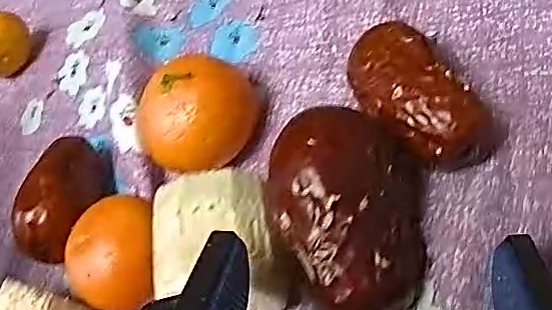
- is the wrinkled dark red date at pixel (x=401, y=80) narrow enough for a gripper opening of 0.04 m?
- yes
- In this wrist photo, which way must the wrinkled dark red date be shifted sideways to sit at the horizontal centre?
- left
